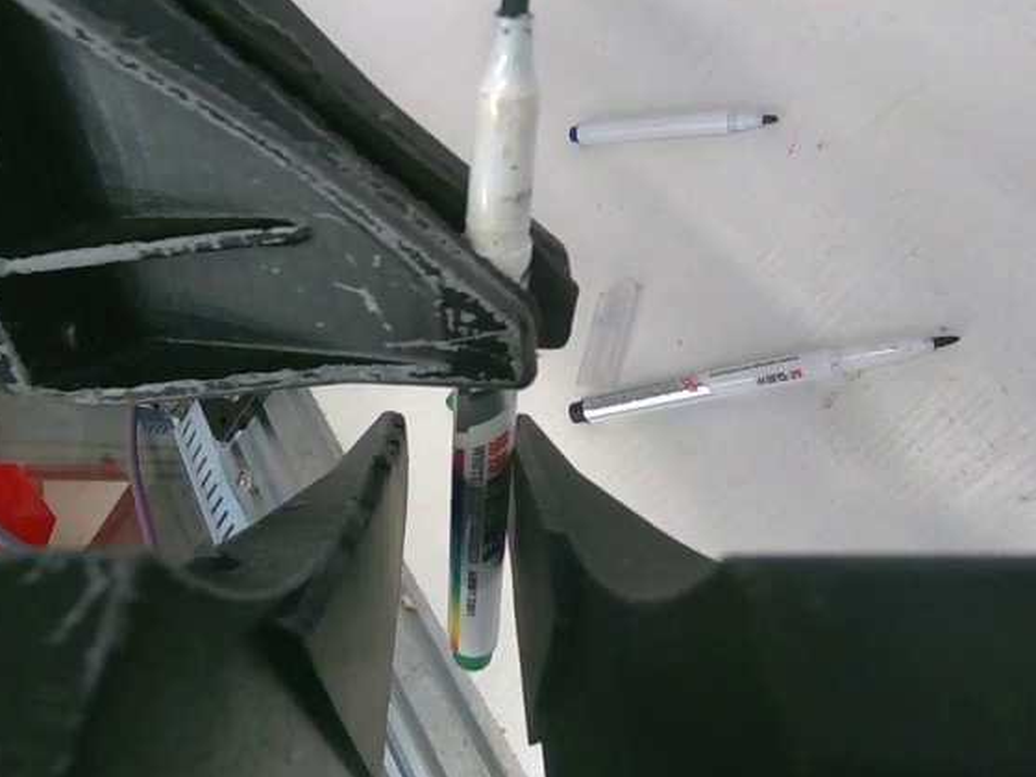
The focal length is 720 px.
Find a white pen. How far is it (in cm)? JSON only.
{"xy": [813, 365], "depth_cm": 23.9}
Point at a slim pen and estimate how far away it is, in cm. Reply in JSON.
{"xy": [500, 174], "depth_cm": 9.2}
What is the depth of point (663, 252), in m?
0.287
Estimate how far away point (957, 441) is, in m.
0.217
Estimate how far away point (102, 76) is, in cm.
9.3
